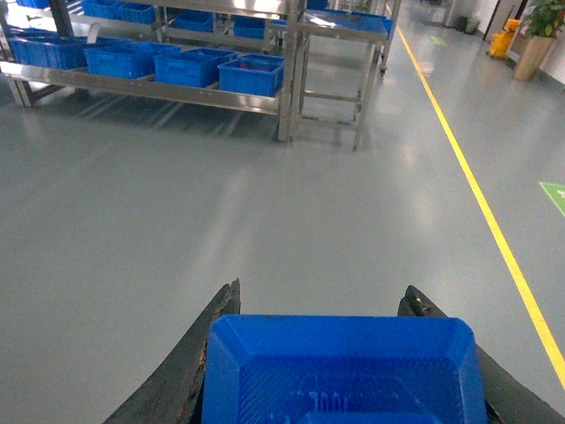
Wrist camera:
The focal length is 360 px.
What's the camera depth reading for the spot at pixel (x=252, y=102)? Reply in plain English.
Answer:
About 2.245 m from the camera.
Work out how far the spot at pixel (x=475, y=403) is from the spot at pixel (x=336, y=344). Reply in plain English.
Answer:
~0.025 m
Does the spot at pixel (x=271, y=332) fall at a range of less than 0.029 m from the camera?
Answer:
nope
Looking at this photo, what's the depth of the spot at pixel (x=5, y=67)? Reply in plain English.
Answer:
The spot at pixel (x=5, y=67) sits about 2.309 m away.
